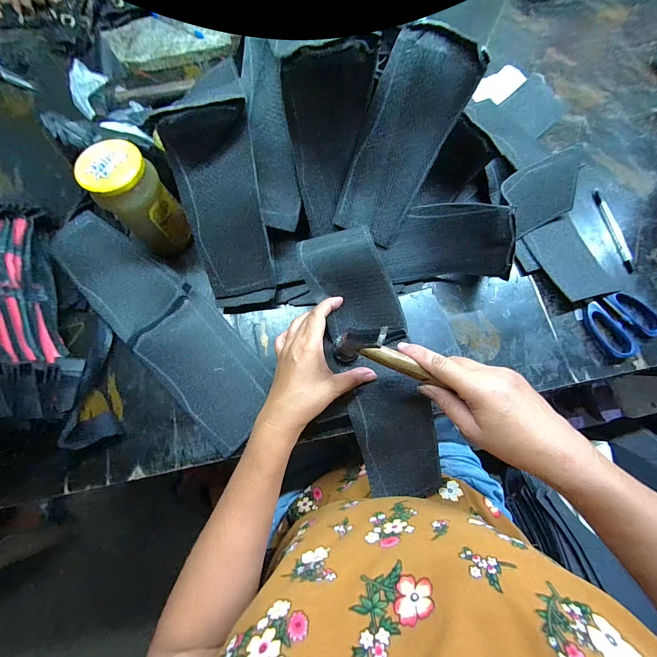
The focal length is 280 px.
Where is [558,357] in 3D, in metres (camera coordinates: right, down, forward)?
(0.305, 0.039, 0.373)

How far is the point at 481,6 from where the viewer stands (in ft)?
1.35

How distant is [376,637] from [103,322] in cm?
44.6

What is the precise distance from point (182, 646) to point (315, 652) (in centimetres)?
14.1

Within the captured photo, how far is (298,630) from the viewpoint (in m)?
0.18

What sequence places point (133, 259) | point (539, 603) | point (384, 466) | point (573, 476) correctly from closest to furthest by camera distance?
1. point (539, 603)
2. point (573, 476)
3. point (384, 466)
4. point (133, 259)

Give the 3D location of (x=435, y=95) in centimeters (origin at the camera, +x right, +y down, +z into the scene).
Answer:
(11.5, -25.1, 30.3)

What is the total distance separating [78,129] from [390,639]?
587 millimetres

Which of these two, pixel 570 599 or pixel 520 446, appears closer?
pixel 570 599

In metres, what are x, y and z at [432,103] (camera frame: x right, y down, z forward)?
(0.114, -0.247, 0.308)

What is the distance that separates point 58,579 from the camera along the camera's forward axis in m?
0.99

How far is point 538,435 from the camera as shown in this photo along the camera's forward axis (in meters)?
0.23

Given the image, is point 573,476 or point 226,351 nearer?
point 573,476

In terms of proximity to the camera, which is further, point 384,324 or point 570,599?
point 384,324

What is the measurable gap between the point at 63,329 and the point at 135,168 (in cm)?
24.1

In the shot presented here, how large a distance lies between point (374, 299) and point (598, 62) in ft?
2.23

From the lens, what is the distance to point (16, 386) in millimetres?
304

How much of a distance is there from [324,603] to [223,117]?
42.5 centimetres

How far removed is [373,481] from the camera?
349 millimetres

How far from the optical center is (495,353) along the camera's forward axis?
376 mm

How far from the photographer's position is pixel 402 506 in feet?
0.94

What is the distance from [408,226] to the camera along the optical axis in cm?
37.1

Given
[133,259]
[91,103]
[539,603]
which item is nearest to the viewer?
[539,603]
